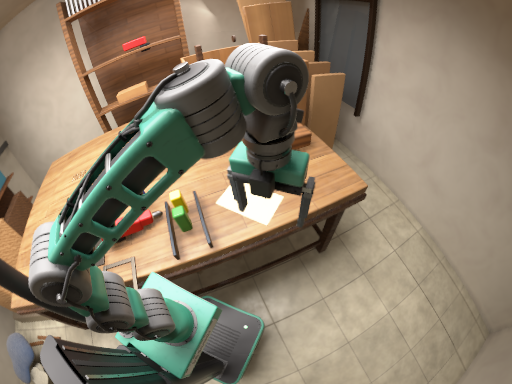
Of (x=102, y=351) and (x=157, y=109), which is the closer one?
(x=157, y=109)

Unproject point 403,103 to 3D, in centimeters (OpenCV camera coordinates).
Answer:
(138.3, -83.0, 146.2)

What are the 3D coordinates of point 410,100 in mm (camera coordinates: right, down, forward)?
(1403, -831, 1372)

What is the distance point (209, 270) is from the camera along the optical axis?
5.295ft

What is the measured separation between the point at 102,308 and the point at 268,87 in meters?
0.399

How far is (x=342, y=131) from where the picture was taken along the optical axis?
2507 millimetres

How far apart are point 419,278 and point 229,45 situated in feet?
12.169

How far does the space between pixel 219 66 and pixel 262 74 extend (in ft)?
0.126

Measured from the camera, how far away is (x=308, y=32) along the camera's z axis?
2.169m

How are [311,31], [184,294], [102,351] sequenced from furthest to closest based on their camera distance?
1. [311,31]
2. [184,294]
3. [102,351]

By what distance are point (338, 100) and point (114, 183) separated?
2.238 metres

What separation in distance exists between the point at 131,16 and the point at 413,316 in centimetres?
419.5

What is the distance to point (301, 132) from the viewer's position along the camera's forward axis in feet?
3.869

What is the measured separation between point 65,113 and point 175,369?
11.691 ft

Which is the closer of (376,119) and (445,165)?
(445,165)

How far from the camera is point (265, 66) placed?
158 millimetres

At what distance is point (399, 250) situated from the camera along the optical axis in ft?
5.107

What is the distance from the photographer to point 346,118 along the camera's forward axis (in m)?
2.332

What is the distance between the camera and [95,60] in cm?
163.5

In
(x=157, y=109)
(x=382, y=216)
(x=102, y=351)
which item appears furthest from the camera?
(x=382, y=216)

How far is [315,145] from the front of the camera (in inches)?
48.89

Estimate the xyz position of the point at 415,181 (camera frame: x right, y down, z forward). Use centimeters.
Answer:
(160.6, -10.6, 164.1)

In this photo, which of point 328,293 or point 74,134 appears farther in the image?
point 74,134
